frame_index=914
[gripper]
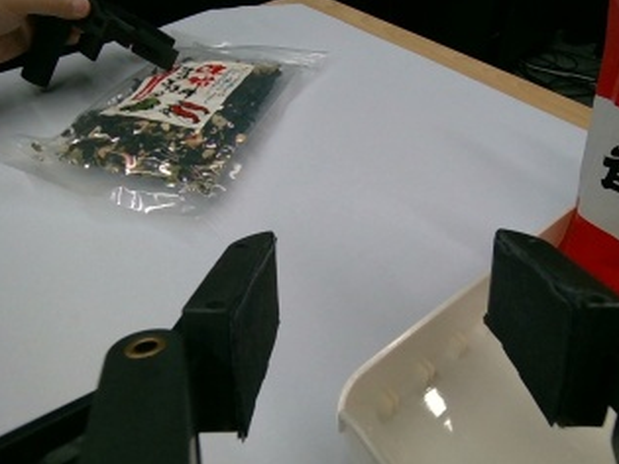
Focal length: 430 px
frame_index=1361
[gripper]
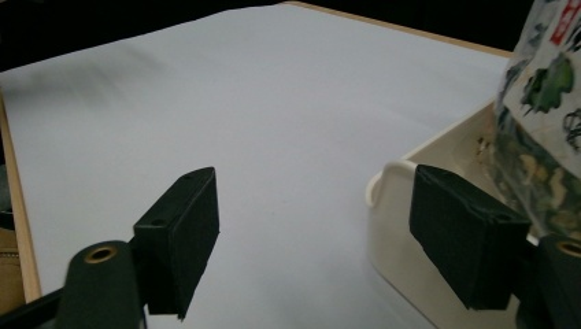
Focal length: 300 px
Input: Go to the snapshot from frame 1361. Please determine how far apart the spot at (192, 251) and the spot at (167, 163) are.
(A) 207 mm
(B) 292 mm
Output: (A) 207 mm
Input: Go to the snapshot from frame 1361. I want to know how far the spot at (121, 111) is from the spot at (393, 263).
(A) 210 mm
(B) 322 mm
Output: (B) 322 mm
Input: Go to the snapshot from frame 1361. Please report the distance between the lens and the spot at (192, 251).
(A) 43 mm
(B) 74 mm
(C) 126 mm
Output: (B) 74 mm
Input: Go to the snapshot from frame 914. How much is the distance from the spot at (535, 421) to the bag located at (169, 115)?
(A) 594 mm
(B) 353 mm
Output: (B) 353 mm
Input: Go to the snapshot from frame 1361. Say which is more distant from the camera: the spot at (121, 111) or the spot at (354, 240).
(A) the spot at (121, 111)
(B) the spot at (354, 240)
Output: (A) the spot at (121, 111)
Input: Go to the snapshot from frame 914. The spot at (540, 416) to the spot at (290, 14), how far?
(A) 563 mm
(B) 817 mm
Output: (A) 563 mm
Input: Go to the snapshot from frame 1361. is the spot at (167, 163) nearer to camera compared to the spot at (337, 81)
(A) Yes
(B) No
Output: (A) Yes
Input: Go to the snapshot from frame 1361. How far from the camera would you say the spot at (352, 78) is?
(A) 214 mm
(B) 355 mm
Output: (B) 355 mm
